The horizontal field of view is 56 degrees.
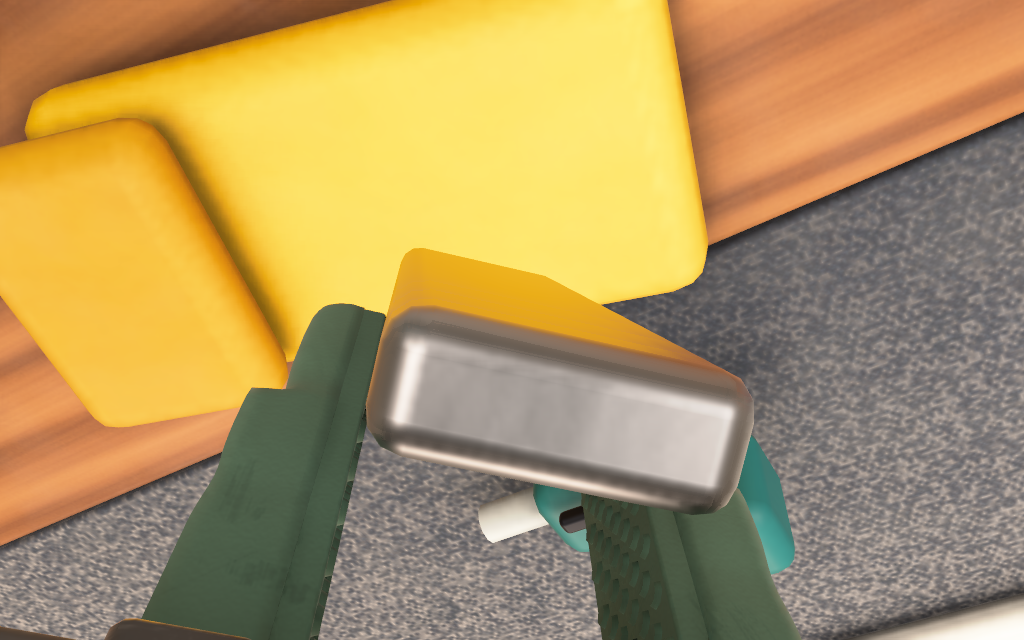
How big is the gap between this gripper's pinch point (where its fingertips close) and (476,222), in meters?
0.214

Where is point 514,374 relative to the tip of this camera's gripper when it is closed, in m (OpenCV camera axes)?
(0.004, -0.007, -0.070)

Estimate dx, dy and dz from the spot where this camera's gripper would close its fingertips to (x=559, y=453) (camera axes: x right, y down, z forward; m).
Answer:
(0.008, 0.000, -0.069)

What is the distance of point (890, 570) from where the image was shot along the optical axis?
0.541 metres

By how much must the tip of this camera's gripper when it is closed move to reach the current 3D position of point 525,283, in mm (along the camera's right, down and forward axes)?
(6, -17, 6)

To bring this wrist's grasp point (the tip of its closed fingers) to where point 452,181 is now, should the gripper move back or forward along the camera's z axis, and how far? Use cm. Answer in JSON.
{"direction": "forward", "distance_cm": 19.7}

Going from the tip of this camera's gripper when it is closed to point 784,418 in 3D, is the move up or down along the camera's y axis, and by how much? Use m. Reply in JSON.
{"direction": "down", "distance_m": 0.037}

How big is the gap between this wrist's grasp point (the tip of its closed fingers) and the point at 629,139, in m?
0.203

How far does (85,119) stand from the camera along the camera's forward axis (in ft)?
1.122

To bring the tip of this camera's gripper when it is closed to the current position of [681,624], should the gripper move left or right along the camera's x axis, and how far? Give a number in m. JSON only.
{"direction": "right", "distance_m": 0.021}

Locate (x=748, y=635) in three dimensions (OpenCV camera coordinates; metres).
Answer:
(0.024, 0.032, 0.097)

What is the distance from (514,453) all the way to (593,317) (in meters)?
0.036

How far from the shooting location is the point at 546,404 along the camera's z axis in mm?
83

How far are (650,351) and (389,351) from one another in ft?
0.079

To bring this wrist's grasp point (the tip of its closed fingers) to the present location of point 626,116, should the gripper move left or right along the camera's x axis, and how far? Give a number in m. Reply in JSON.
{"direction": "right", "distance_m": 0.044}

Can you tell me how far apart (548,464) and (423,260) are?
7.8 centimetres

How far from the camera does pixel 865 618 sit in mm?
572

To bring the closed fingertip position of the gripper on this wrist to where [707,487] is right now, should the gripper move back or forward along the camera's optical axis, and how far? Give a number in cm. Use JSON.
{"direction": "back", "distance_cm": 6.7}

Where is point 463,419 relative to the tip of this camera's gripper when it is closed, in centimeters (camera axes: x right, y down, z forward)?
(0.0, -0.3, -7.0)

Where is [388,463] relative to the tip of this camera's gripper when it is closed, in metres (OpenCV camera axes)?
(-0.060, 0.063, 0.348)
